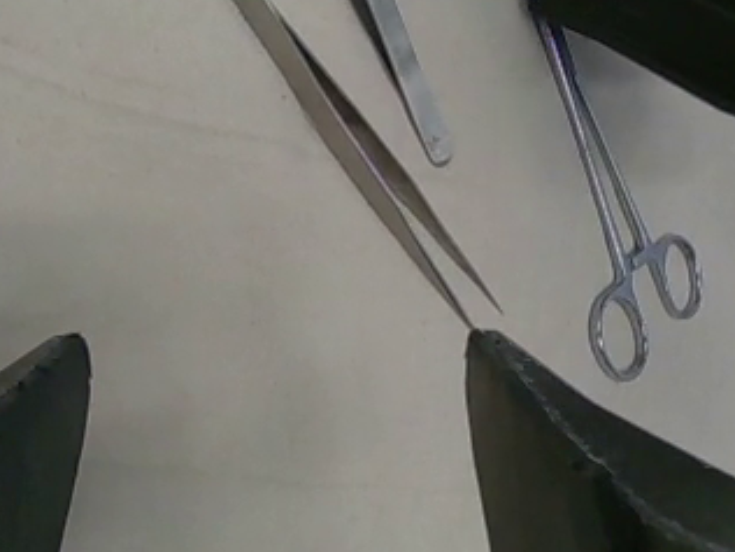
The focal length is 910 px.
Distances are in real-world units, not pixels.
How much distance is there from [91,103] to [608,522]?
5.85 inches

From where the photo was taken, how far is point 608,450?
0.10m

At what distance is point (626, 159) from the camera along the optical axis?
1.068ft

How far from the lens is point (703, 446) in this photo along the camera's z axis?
1.125 ft

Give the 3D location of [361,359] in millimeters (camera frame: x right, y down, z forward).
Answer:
(-2, 21, 238)

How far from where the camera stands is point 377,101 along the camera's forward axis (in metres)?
0.25

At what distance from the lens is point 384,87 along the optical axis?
0.821 ft

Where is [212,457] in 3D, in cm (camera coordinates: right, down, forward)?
(-3.5, 4.1, 20.7)

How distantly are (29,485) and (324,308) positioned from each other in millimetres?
122

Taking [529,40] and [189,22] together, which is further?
[529,40]

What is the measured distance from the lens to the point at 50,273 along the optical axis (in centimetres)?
18.5

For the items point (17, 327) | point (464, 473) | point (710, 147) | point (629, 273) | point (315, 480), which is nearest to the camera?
point (17, 327)

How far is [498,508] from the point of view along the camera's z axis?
0.13 metres

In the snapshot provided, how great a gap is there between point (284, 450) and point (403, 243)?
0.07m

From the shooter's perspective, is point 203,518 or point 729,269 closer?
point 203,518

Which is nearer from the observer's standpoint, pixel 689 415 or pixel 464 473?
pixel 464 473

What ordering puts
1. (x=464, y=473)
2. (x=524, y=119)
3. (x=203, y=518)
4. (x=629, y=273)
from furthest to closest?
(x=629, y=273)
(x=524, y=119)
(x=464, y=473)
(x=203, y=518)

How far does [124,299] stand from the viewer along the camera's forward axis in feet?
0.64

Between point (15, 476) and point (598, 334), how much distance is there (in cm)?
22.7

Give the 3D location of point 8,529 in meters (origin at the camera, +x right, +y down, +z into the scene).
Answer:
(-0.043, 0.030, 0.108)

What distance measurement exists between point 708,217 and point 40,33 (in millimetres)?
268

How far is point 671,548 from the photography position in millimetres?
70

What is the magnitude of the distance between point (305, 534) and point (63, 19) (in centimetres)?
13.2
